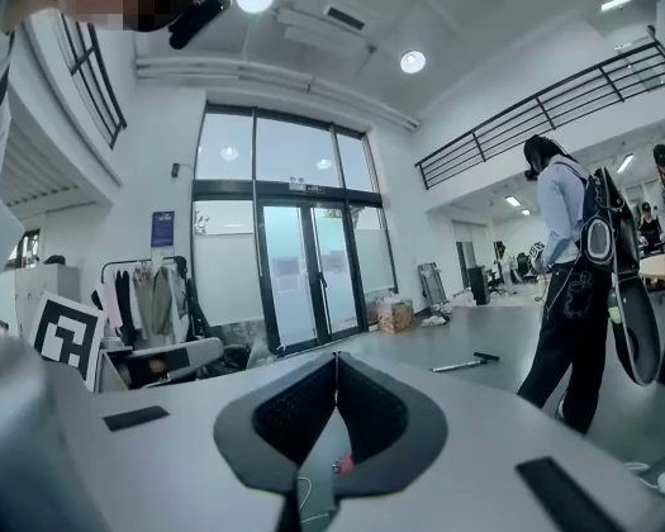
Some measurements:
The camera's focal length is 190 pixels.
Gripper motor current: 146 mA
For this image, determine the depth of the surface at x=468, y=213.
Around 5.66 m.
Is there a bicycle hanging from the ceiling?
No, there isn't.
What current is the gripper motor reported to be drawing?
The gripper motor is reported to be drawing 146 mA.
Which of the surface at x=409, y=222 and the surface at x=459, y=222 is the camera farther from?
The surface at x=459, y=222 is the more distant one.
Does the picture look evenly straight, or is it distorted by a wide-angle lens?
It is distorted by a wide-angle lens, with lines bending towards the edges.
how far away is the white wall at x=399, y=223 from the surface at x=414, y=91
It's about 3.54 m.
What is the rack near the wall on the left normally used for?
It is normally used for hanging clothes.
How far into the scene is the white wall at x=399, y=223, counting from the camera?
Depth: 3.98 m.
